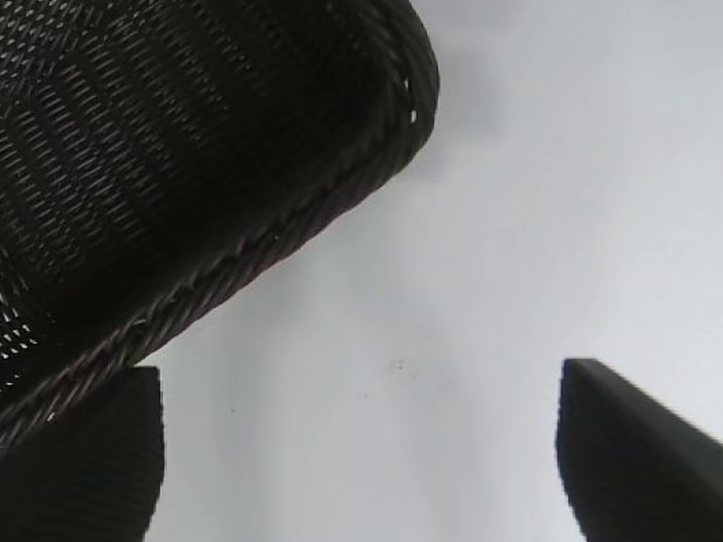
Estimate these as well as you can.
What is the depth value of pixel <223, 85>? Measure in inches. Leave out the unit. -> 13.3
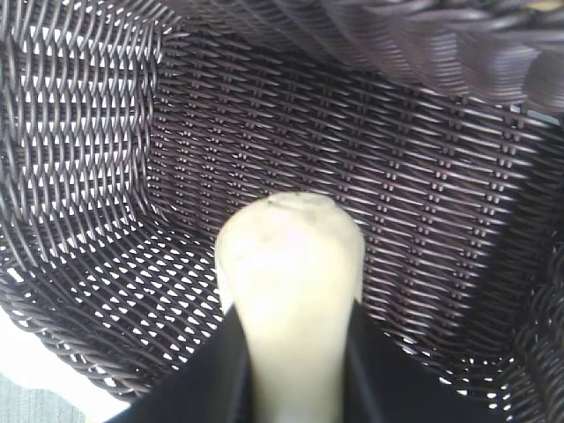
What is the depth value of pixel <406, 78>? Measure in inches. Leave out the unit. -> 8.1
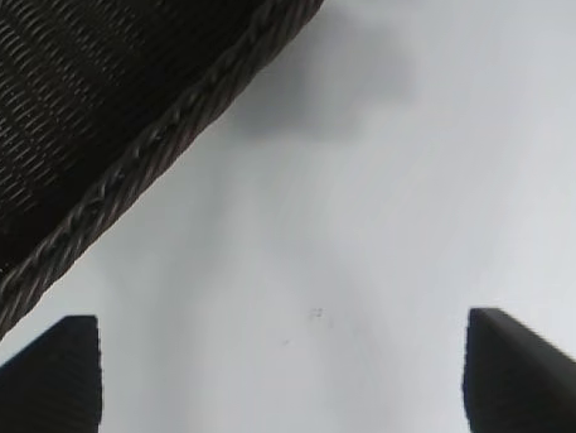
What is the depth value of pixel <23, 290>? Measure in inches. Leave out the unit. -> 10.5
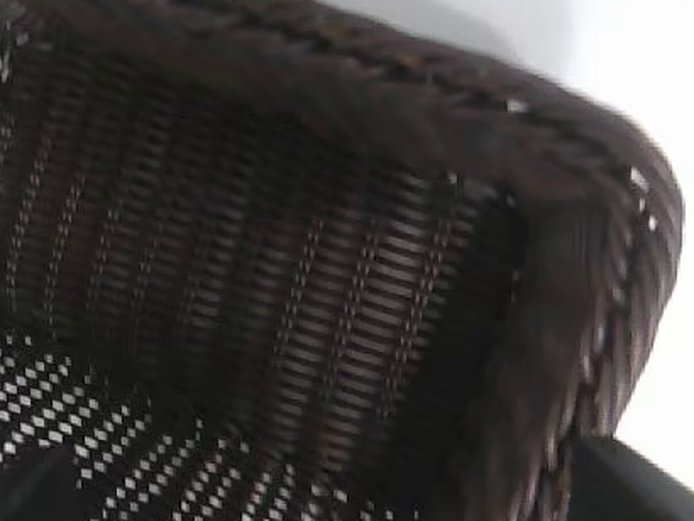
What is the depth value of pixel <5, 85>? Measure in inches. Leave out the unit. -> 12.9
